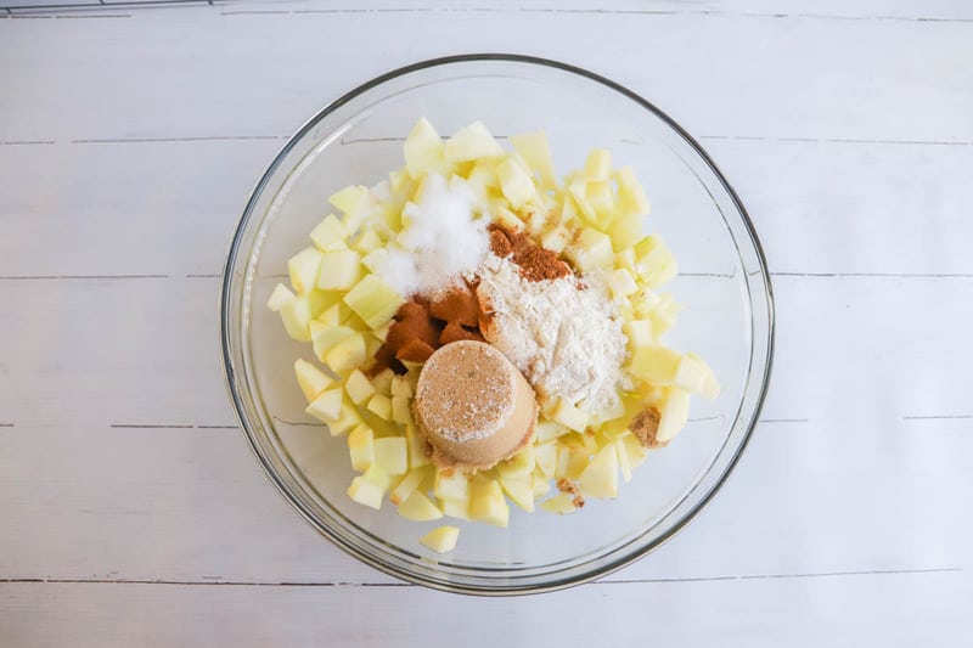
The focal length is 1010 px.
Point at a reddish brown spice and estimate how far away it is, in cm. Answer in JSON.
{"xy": [527, 254], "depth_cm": 49.9}
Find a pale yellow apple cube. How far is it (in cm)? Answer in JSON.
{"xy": [373, 300], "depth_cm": 48.9}
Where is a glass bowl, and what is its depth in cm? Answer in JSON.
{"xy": [572, 133], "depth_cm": 55.7}
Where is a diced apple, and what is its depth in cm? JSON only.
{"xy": [472, 144], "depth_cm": 50.5}
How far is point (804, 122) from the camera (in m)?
0.59
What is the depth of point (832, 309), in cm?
57.3
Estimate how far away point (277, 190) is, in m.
0.53
